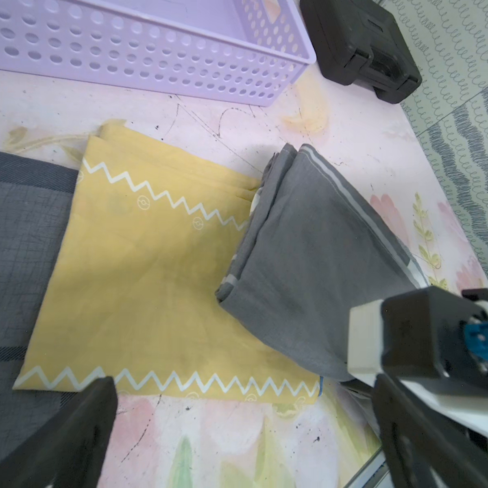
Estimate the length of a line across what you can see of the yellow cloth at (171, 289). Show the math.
Actual size ≈ 19.9 cm
Edges: (166, 394), (179, 149)
Size in the image = √((179 − 166)² + (394 − 149)²) = 245 px
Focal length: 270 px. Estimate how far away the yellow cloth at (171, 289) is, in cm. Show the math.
Distance = focal length × actual size / size in the image = 270 × 19.9 / 245 = 21.9 cm
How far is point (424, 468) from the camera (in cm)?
7.8
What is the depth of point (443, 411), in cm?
10.7
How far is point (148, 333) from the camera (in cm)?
20.4
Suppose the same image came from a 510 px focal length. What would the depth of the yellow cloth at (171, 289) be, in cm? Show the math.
Distance = focal length × actual size / size in the image = 510 × 19.9 / 245 = 41.4 cm
